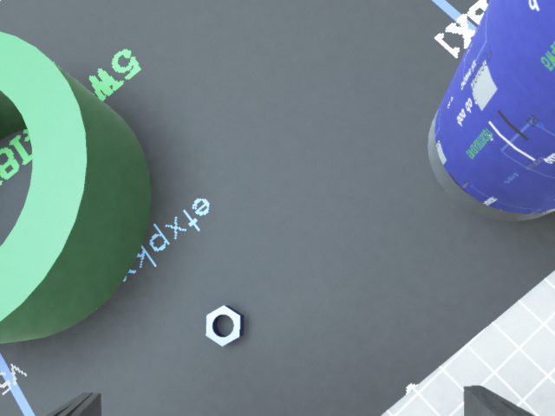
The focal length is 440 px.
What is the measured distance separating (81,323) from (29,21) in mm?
150

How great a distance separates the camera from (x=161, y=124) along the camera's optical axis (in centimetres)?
19.4

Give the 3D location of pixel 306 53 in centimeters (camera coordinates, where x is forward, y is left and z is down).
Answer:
(19.0, -1.3, -6.7)

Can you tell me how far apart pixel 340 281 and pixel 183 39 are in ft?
0.422

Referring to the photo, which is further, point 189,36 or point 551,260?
point 189,36

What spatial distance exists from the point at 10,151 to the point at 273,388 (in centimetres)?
15.8

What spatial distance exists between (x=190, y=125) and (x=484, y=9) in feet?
0.433

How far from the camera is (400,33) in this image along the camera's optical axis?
18.5 centimetres

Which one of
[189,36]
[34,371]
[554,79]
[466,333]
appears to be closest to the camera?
[554,79]

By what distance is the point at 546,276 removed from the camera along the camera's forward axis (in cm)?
15.8

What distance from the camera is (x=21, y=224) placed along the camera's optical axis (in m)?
0.141

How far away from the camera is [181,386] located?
0.558 ft

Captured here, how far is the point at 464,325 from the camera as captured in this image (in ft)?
0.521

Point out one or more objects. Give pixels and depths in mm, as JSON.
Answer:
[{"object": "nut", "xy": [213, 325], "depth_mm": 168}]

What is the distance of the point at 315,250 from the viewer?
0.566 ft

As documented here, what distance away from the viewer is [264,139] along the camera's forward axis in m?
0.185

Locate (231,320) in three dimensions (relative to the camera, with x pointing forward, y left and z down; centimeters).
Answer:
(17.2, 1.8, 4.4)

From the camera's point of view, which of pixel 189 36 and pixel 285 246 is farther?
pixel 189 36
